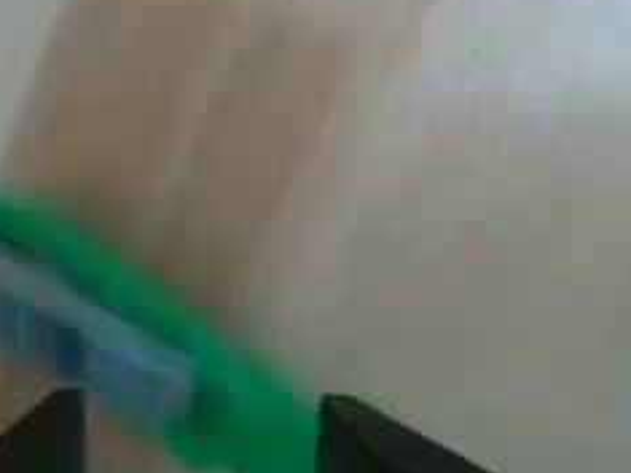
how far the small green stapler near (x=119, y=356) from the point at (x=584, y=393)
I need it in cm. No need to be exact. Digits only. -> 6
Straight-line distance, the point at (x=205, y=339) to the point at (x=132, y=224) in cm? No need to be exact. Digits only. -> 2
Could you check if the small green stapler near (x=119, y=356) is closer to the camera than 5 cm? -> no
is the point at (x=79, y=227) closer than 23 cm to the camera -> yes
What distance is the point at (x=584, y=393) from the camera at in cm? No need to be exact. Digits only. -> 13
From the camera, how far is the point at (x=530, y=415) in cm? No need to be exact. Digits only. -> 13
